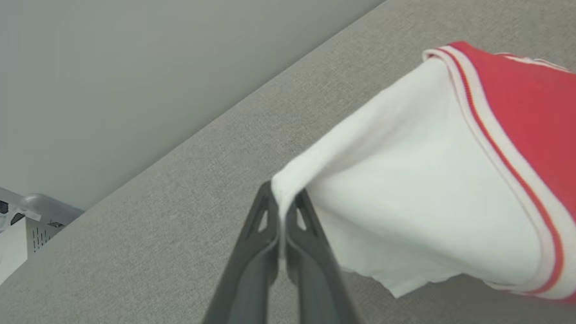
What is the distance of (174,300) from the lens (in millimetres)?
250

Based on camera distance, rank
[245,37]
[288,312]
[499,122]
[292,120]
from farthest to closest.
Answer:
[245,37] → [292,120] → [288,312] → [499,122]

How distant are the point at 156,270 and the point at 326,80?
249mm

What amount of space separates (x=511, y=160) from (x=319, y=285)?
10.5 cm

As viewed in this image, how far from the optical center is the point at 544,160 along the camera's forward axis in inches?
5.03

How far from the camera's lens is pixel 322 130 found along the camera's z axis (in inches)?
11.71

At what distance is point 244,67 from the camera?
0.555 metres

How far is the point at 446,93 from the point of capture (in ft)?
0.450

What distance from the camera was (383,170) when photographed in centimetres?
11.8

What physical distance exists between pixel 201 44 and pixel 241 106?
187mm

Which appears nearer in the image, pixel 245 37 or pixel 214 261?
pixel 214 261

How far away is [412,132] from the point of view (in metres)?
0.128

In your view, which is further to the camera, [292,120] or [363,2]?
[363,2]

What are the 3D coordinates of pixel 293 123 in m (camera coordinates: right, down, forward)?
(0.005, -0.038, 0.312)

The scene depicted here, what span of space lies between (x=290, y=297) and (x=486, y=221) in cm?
14.8

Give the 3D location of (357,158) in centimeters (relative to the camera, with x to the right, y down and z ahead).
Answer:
(2.5, -0.1, 11.7)

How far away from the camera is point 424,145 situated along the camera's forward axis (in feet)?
0.417

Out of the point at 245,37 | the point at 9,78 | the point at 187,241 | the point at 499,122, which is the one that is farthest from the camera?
the point at 245,37

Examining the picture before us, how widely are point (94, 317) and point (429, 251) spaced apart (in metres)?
0.288

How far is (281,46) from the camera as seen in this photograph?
1.838 feet

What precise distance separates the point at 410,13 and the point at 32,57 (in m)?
0.469

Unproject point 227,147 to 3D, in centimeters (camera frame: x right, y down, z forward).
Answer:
(-6.3, -1.5, 32.4)

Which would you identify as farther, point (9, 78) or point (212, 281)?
point (9, 78)
